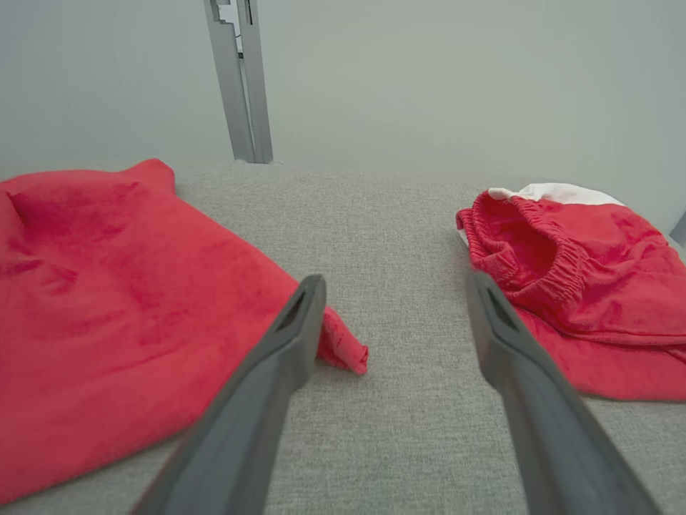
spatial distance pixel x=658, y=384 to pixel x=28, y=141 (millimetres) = 975
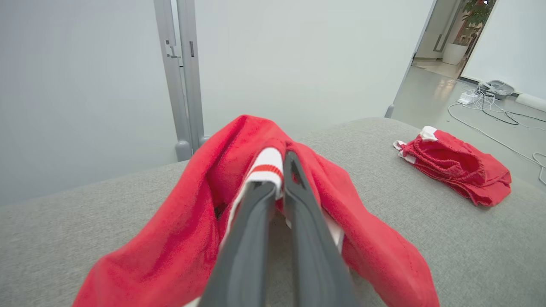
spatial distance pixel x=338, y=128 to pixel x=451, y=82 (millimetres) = 3794
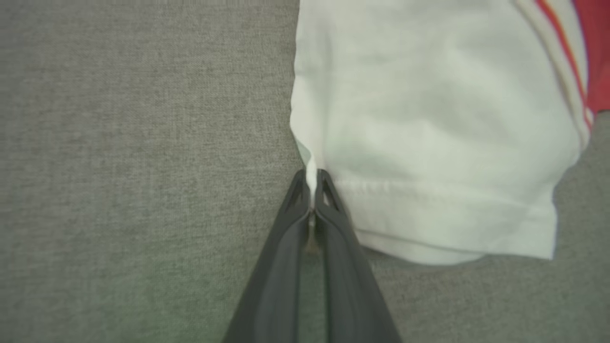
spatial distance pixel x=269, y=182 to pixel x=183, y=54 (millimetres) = 75
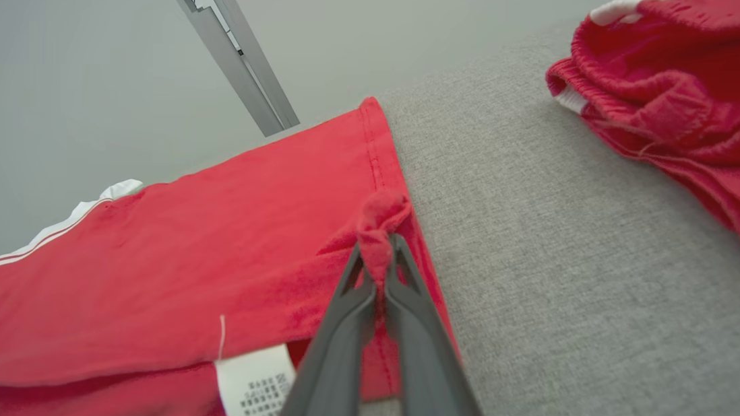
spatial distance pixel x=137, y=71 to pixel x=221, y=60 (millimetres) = 140
